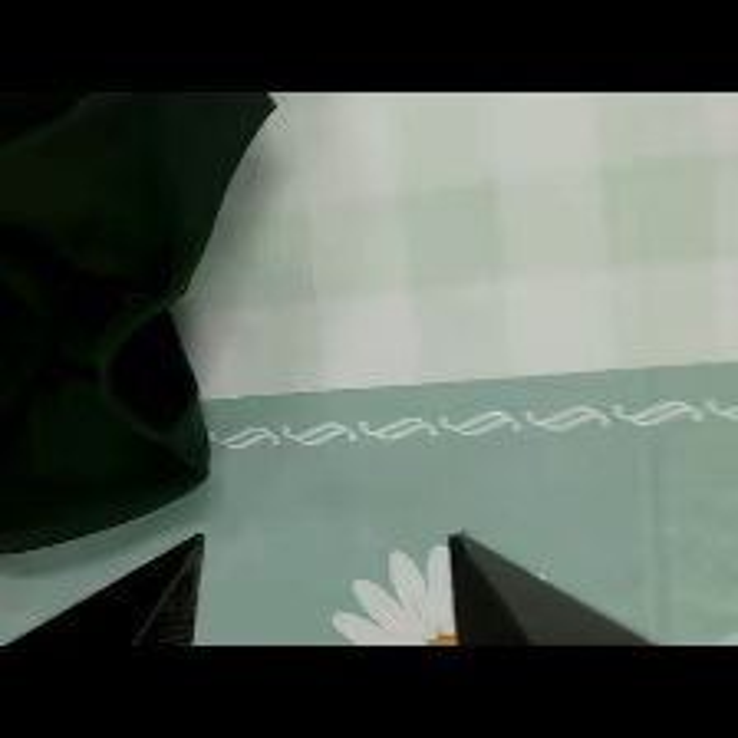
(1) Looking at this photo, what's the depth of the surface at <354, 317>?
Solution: approx. 33.8 centimeters
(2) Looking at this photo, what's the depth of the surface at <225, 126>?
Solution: approx. 31.2 centimeters
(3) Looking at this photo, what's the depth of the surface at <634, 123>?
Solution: approx. 30.4 centimeters
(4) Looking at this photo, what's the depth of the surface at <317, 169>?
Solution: approx. 32.8 centimeters
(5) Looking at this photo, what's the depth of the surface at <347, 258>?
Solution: approx. 33.3 centimeters
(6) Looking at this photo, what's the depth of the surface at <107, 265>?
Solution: approx. 34.3 centimeters
